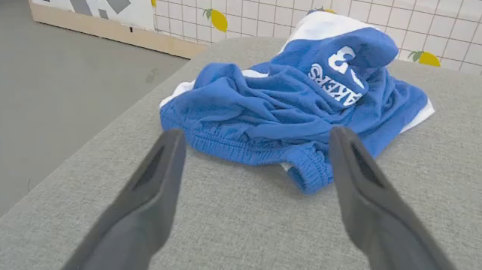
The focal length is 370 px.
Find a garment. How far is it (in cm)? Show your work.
Pixel: (255, 115)
Edge pixels: (216, 155), (396, 47)
Size in pixels = √((396 − 216)² + (155 − 47)²) = 210 px
Real size ≈ 16.4 cm
Distance from the camera = focal length × real size ÷ size in pixels = 370 × 16.4 ÷ 210 = 28.9 cm
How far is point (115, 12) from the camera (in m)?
1.223
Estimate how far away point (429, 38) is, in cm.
88.9
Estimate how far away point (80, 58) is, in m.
1.212
